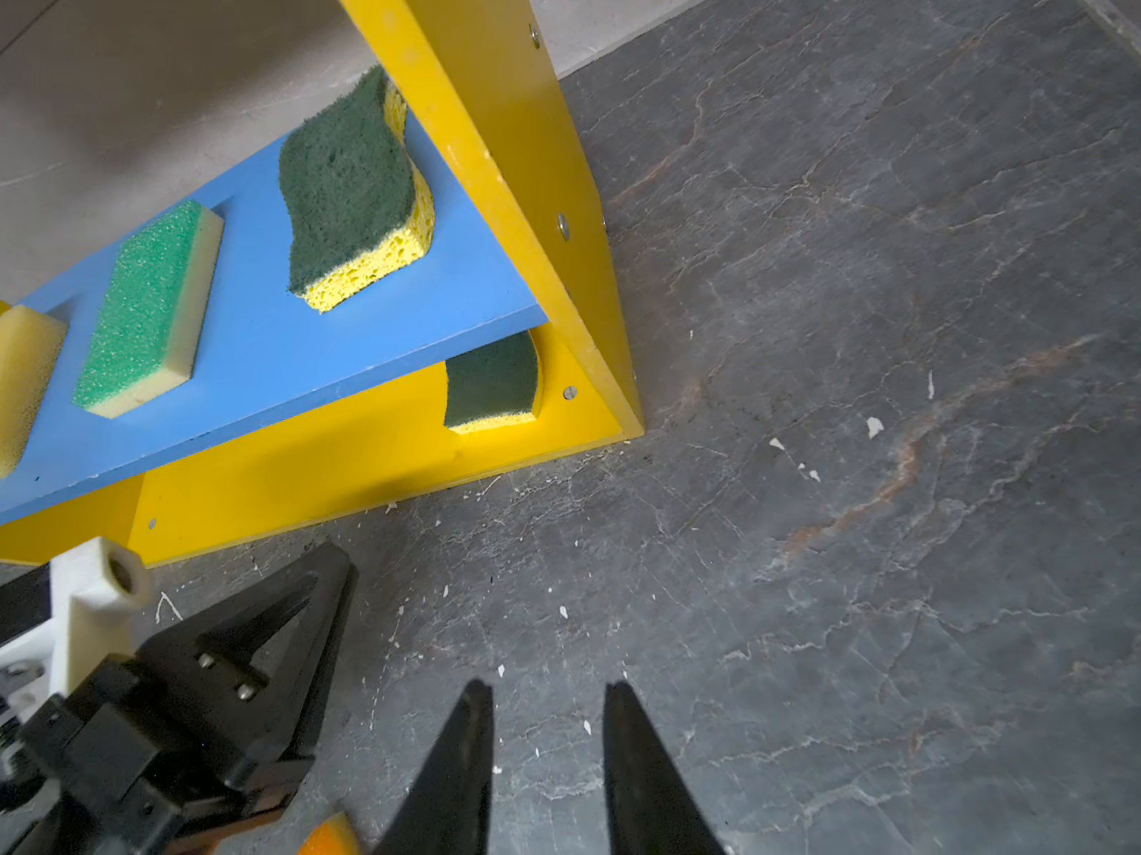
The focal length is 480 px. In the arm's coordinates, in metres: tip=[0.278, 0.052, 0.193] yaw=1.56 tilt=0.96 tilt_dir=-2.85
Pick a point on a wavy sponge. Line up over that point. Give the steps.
Wavy sponge: at (356, 191)
Spot straight below the gripper: (679, 675)
Error right in the picture: about -0.098 m
Error up in the picture: about 0.189 m
Picture right, in the arm's axes = (cos(yaw), sin(yaw)) = (cos(1.56), sin(1.56)) = (0.011, 1.000)
Picture up, in the arm's axes = (-sin(yaw), cos(yaw)) = (-1.000, 0.011)
Move = error right * picture right + error up * picture up = -0.098 * (0.011, 1.000) + 0.189 * (-1.000, 0.011) = (-0.190, -0.096) m
Target = tip + move = (0.278, 0.052) + (-0.190, -0.096) = (0.088, -0.044) m
Distance to move = sqrt((-0.190)^2 + (-0.096)^2) = 0.213 m
Lined up to begin with (within 0.02 m)? 0.213 >= 0.02, so no
